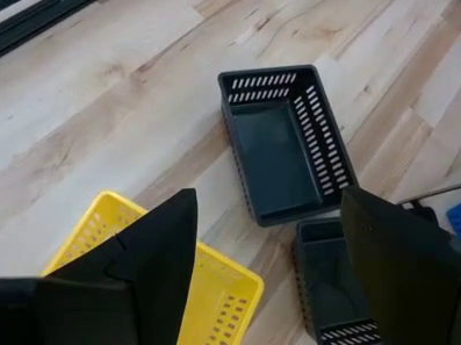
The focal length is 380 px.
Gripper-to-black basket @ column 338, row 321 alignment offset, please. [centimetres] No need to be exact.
In the plane normal to the approach direction, the tool must move to align with the black basket @ column 338, row 321 by 9 centimeters right and 24 centimeters down.
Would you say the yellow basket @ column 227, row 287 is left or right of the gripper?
Horizontally, the yellow basket @ column 227, row 287 is offset from the gripper to the left.
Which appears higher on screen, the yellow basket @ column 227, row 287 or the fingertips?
The fingertips are higher in the picture.
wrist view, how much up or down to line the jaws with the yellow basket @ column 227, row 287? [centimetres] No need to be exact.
In the eye-in-hand camera, the up/down gap between the gripper's aim and the yellow basket @ column 227, row 287 is 19 centimeters down.
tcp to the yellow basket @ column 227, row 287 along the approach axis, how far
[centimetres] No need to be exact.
In the gripper's forward direction, the gap from the tips to the yellow basket @ column 227, row 287 measures 18 centimeters.
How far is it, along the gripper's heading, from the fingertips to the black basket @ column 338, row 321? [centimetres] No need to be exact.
The approach depth from the fingertips to the black basket @ column 338, row 321 is about 19 centimeters.
